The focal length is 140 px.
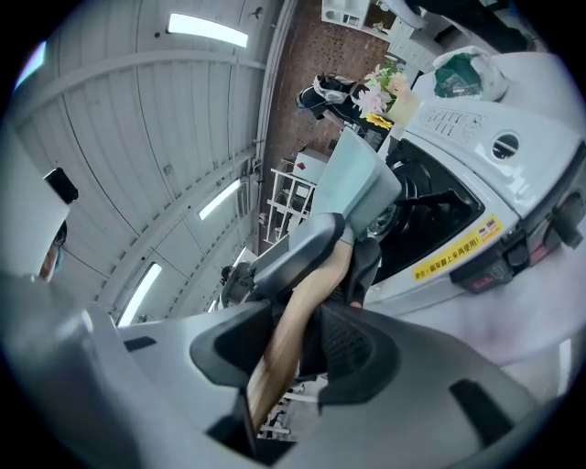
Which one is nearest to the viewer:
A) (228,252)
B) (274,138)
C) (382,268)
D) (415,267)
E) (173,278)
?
(415,267)

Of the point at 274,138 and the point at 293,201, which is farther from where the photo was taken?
the point at 293,201

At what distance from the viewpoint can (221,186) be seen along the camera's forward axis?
9.724 feet

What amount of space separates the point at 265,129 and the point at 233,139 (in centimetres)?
82.7

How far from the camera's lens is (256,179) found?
3937mm

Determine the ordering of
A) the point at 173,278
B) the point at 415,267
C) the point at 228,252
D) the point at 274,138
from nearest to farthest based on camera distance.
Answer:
the point at 415,267 → the point at 173,278 → the point at 274,138 → the point at 228,252

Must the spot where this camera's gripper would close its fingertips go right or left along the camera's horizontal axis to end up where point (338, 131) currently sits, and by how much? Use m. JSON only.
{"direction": "right", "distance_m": 0.930}

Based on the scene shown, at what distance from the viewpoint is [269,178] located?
401.4 cm

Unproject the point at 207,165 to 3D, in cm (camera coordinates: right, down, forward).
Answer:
(-171.5, -136.3, 223.8)

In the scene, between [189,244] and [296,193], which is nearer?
[189,244]

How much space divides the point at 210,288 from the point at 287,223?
11.469ft

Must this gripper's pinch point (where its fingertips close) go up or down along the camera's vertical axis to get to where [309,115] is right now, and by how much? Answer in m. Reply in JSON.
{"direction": "up", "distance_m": 2.675}

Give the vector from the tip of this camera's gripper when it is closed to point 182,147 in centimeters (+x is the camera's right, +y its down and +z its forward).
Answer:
(-171.2, -140.0, 142.1)

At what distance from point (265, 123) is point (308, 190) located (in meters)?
1.92

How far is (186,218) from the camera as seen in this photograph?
7.473 ft

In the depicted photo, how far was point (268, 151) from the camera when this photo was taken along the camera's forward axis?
11.066 ft

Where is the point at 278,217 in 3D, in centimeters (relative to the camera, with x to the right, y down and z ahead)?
(-55.8, -59.1, 446.8)

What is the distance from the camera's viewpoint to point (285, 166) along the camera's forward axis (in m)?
3.40

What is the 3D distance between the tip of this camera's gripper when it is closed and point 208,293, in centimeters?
545.5

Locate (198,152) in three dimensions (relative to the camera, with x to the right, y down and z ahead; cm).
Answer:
(-168.5, -143.6, 187.6)

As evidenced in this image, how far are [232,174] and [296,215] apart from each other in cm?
208.7

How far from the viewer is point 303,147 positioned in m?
2.84

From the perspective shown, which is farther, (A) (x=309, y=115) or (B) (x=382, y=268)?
(A) (x=309, y=115)

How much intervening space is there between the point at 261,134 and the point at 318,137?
52.98 inches

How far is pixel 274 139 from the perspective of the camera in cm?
309.3

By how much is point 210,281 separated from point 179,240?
7.813ft

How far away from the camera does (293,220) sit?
4199 millimetres
